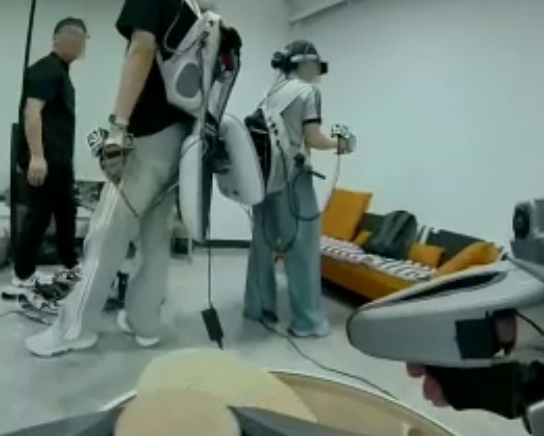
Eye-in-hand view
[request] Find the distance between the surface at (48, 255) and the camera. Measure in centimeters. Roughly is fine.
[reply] It's roughly 195 cm from the lens.
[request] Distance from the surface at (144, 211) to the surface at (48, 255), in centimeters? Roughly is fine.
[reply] I'd say 147 cm.
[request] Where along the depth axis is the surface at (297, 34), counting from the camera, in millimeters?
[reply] Roughly 3835 mm from the viewpoint.
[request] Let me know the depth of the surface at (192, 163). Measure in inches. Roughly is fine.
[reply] The depth is 44 in.
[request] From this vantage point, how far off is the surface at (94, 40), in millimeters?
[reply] About 2623 mm.
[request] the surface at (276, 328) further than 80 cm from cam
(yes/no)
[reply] yes
